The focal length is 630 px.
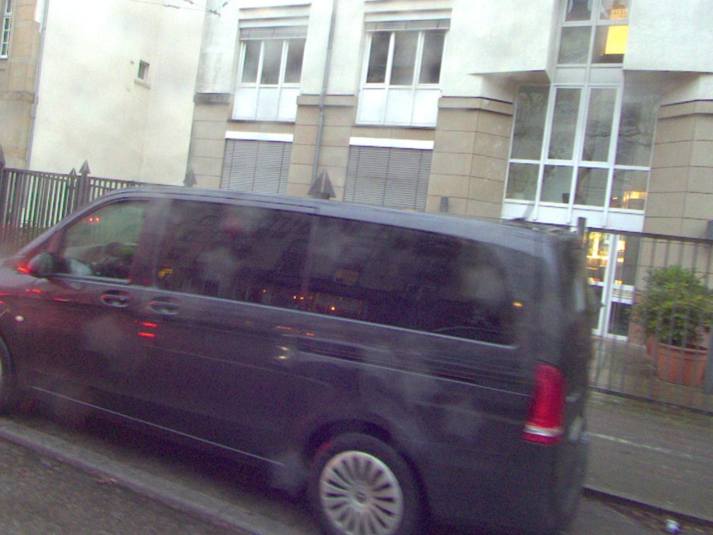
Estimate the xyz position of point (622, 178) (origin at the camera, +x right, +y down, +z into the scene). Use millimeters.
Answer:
(6866, -2228, 16816)

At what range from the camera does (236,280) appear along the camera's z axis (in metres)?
3.74

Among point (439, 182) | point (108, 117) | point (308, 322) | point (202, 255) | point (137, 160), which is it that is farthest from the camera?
point (137, 160)

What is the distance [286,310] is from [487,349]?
3.62ft

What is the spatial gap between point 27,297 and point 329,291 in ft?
7.89

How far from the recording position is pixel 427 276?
10.9 ft

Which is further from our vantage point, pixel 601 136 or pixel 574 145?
pixel 601 136

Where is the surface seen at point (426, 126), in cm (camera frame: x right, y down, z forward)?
(164, -318, 1488)

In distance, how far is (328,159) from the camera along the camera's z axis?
1575 centimetres

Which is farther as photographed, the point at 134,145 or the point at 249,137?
the point at 134,145

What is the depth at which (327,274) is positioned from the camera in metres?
3.59

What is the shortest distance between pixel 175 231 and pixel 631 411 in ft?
18.4

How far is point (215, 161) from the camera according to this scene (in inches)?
675

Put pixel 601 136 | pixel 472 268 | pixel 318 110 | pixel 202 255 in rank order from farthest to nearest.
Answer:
1. pixel 601 136
2. pixel 318 110
3. pixel 202 255
4. pixel 472 268

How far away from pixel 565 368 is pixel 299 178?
13.4 metres

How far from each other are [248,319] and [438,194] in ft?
37.5

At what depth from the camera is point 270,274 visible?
370 centimetres

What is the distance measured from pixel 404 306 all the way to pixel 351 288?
1.00 ft

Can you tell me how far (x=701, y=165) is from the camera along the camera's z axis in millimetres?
12503

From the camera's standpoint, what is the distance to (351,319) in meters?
3.49

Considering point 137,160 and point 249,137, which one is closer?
point 249,137

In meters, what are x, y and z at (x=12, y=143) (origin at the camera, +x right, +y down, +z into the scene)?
(-11.69, -4.05, 20.65)

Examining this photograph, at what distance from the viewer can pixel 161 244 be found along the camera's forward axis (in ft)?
13.4
